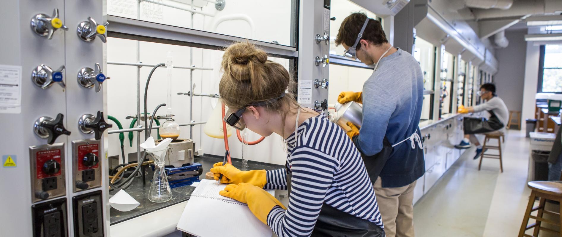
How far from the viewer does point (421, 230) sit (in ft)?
9.77

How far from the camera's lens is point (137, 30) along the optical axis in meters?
1.05

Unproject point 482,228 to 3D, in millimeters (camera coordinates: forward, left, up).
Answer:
(3037, -1815, -996)

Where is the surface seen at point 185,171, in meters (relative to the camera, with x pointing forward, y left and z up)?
(1.52, 0.43, -0.24)

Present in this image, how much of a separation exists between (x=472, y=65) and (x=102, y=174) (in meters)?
8.14

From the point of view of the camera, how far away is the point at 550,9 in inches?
197

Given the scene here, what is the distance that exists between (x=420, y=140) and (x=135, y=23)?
1.48m

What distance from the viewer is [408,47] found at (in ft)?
9.37

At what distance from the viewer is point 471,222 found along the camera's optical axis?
318 cm

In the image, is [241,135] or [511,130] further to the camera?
[511,130]

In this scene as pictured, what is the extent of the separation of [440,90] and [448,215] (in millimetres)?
1632

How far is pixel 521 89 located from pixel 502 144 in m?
4.17

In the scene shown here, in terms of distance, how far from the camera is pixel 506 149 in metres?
7.21

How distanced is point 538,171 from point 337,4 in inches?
130

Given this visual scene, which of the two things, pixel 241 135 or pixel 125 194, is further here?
pixel 241 135

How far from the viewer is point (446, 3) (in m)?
3.94

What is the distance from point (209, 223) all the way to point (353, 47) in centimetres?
113

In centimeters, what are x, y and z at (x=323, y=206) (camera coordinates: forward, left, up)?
(103, -13, -27)

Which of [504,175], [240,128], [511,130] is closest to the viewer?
[240,128]

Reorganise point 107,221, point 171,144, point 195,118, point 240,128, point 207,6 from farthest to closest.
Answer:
point 195,118 → point 207,6 → point 171,144 → point 240,128 → point 107,221

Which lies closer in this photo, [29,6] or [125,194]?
[29,6]

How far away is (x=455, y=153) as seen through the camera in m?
5.21

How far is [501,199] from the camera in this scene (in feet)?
12.8
